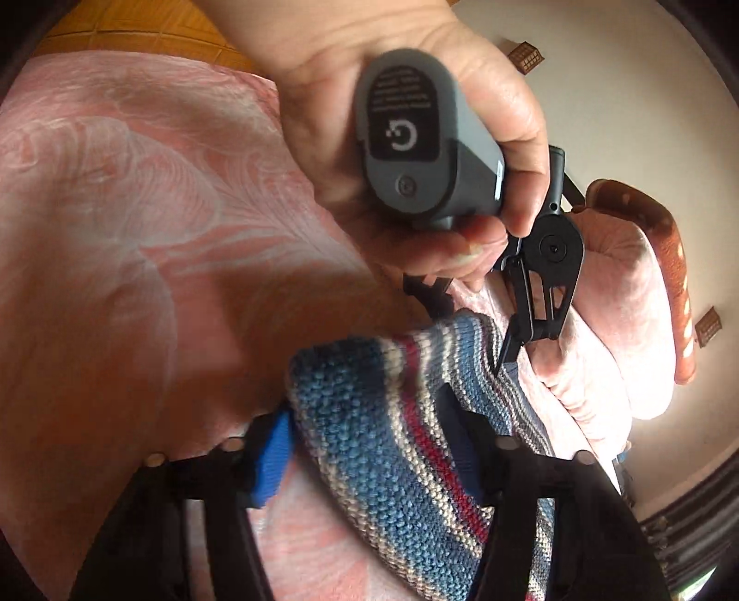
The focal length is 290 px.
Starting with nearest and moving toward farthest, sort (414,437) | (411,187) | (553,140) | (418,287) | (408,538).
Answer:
(411,187)
(408,538)
(414,437)
(418,287)
(553,140)

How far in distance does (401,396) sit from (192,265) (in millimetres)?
119

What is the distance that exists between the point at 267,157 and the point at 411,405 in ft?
0.771

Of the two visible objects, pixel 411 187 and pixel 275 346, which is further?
pixel 275 346

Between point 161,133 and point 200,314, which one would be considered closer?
point 200,314

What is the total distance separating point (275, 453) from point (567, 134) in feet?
6.199

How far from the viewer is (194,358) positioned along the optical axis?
98mm

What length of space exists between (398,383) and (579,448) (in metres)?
0.614

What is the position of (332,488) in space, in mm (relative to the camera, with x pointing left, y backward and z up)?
(15, -97, -68)

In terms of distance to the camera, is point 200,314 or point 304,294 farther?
point 304,294

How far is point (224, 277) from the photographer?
0.420 ft

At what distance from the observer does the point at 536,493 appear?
2.01 inches

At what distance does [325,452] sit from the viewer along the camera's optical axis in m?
0.099

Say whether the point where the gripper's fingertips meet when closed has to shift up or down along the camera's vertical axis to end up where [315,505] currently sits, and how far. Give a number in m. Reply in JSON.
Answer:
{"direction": "down", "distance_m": 0.040}

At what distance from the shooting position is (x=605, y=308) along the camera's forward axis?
1.247 ft

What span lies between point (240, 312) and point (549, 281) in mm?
183

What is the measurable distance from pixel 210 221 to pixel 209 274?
0.039 meters

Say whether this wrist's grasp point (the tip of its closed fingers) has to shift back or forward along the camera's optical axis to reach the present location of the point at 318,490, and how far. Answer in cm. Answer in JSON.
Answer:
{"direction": "back", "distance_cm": 2.8}

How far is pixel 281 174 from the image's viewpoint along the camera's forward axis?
219mm

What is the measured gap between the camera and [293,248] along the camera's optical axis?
0.579 feet

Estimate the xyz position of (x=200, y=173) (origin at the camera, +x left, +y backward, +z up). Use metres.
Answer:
(0.115, -0.151, 0.096)

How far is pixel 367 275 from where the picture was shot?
0.221 meters

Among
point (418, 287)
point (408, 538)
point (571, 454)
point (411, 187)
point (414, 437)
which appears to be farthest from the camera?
point (571, 454)

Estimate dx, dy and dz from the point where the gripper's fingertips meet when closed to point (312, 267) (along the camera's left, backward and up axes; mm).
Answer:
(38, -51, 67)

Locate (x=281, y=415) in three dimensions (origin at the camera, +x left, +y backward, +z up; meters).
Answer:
(0.032, -0.095, -0.036)

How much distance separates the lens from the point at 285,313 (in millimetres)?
146

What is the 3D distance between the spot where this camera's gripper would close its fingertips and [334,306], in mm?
67
